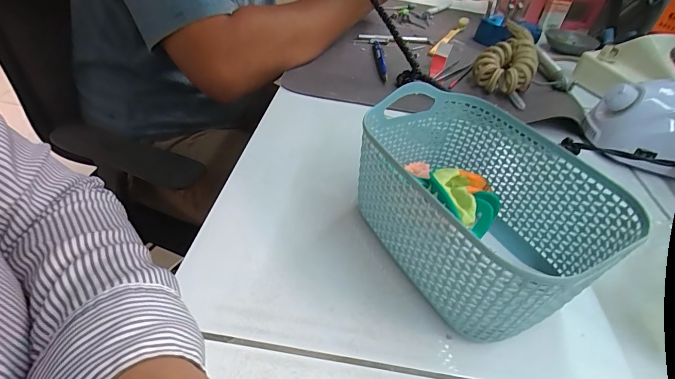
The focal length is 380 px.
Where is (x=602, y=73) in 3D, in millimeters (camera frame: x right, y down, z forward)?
(368, -161, 524)

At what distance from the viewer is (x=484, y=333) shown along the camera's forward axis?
216 millimetres

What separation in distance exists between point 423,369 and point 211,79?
0.398 meters

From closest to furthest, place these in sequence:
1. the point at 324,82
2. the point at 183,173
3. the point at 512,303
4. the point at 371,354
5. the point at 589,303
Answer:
the point at 512,303
the point at 371,354
the point at 589,303
the point at 324,82
the point at 183,173

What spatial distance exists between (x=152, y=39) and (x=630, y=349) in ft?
1.796

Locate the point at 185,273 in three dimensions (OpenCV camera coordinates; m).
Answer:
(-0.098, 0.055, 0.244)

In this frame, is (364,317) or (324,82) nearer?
(364,317)

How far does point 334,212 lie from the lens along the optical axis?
30.7cm

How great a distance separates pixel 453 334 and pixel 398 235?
70 mm

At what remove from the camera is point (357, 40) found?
568 millimetres

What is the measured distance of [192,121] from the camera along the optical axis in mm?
649

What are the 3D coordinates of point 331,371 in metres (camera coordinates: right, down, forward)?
(-0.004, 0.102, 0.213)

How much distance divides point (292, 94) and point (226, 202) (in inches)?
7.47

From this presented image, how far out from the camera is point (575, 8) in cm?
72.7

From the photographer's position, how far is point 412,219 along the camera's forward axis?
8.92 inches

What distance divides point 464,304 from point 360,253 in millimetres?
88

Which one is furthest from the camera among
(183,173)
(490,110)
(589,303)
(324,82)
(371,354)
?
(183,173)

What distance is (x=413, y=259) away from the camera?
9.46 inches

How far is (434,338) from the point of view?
0.761 ft

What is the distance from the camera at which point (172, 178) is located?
0.565 m

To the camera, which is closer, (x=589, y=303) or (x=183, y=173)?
(x=589, y=303)

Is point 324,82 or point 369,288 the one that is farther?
point 324,82

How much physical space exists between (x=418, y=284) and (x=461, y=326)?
36 mm
